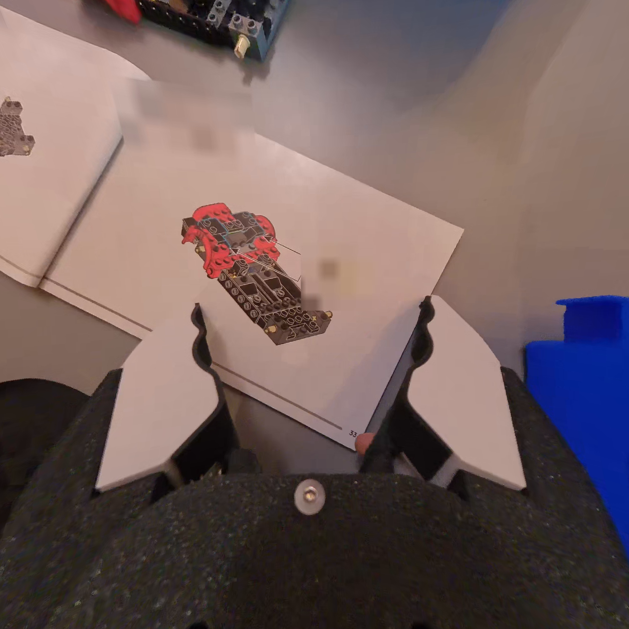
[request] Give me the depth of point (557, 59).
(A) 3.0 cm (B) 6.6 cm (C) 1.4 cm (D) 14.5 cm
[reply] D
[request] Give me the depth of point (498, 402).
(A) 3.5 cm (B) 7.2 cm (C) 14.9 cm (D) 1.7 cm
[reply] B
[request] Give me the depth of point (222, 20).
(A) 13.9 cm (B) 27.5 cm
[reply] A
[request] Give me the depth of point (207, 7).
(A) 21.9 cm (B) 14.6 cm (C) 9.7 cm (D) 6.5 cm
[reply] B
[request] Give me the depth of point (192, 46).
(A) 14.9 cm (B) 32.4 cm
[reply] A
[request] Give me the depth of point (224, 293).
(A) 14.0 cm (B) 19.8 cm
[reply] A
